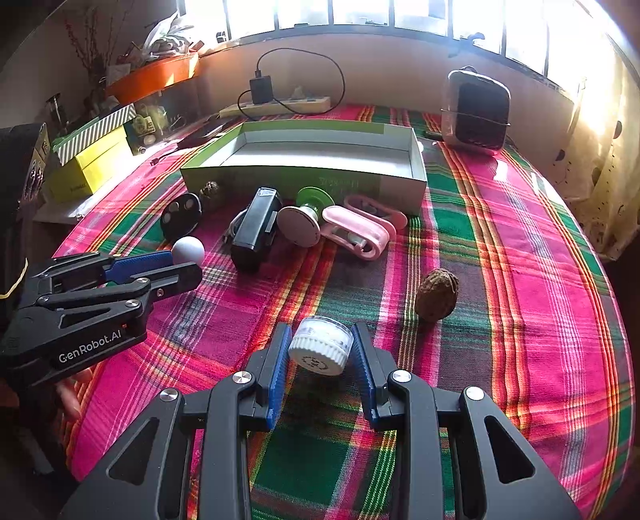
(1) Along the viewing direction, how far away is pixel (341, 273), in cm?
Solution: From the lens, pixel (341, 273) is about 16.2 centimeters away.
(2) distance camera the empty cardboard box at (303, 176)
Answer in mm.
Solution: Measured from the camera, the empty cardboard box at (303, 176) is 194 millimeters away.
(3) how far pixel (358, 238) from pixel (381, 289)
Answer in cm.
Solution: Measured point to point, pixel (358, 238) and pixel (381, 289) are 3.9 centimeters apart.
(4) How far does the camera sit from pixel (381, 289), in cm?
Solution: The z-distance from the camera to pixel (381, 289) is 15.2 centimeters.
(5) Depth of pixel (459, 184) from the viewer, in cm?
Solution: From the lens, pixel (459, 184) is about 23.6 centimeters away.
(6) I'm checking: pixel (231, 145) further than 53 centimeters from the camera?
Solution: no
